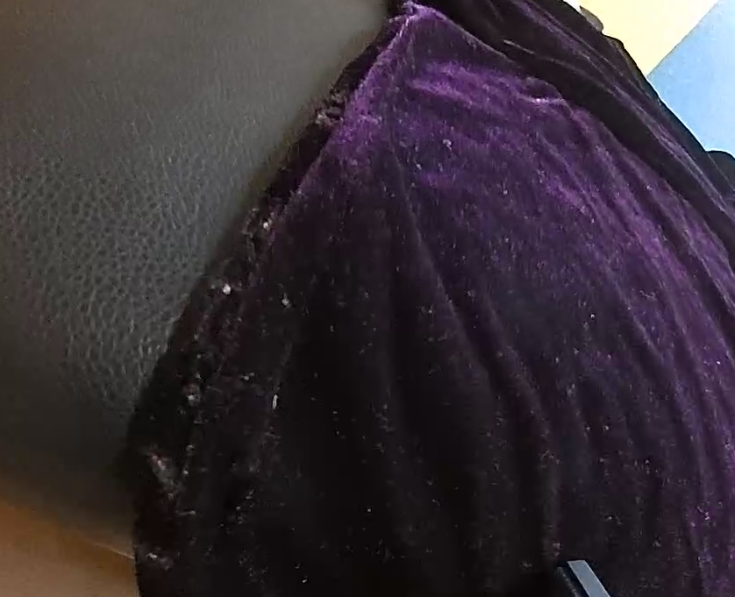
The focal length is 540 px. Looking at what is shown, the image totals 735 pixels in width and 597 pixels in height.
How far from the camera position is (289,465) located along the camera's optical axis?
0.295ft

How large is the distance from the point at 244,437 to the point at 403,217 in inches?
2.35

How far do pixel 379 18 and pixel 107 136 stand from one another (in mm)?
152

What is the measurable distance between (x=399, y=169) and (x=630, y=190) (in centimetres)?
14.1

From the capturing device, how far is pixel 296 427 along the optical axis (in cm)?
9.3

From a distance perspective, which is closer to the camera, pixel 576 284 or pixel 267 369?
pixel 267 369

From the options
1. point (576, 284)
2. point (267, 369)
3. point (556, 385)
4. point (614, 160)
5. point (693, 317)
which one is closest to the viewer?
point (267, 369)

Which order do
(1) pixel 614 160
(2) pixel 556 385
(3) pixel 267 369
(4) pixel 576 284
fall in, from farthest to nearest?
(1) pixel 614 160
(4) pixel 576 284
(2) pixel 556 385
(3) pixel 267 369

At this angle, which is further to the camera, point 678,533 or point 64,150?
point 678,533

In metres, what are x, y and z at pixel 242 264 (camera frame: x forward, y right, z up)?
(0.101, -0.024, 0.007)

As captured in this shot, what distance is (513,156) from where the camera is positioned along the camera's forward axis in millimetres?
166

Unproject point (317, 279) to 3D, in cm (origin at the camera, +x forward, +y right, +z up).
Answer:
(10.5, -1.0, 0.4)

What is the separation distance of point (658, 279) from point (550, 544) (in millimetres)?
119

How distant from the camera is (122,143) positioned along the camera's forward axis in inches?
4.10

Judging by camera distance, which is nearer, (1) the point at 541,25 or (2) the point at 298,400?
(2) the point at 298,400

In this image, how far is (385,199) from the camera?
120 millimetres

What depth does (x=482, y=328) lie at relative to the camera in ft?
0.368

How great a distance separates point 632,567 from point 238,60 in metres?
0.171

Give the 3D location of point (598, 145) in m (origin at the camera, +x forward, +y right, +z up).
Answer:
(0.228, 0.105, 0.076)

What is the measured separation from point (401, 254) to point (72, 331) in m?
0.066

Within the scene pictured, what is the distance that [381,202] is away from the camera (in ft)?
0.391

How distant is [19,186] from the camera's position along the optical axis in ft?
0.282

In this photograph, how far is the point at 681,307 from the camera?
0.177 metres
